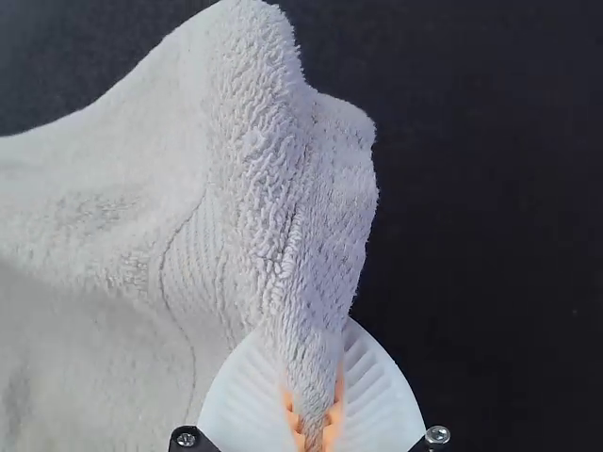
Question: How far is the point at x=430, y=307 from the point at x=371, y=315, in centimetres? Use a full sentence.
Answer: The distance of the point at x=430, y=307 from the point at x=371, y=315 is about 2.5 centimetres.

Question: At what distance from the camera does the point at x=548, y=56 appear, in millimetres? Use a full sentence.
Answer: The point at x=548, y=56 lies at roughly 233 millimetres from the camera.

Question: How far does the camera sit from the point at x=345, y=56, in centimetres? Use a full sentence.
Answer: Measured from the camera, the point at x=345, y=56 is 26.0 centimetres away.

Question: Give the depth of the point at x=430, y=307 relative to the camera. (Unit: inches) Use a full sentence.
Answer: The point at x=430, y=307 has a depth from the camera of 8.2 inches.

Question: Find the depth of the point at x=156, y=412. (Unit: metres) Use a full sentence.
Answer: The z-distance from the camera to the point at x=156, y=412 is 0.202 metres.

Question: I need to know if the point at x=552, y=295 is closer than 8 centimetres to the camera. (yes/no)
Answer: no

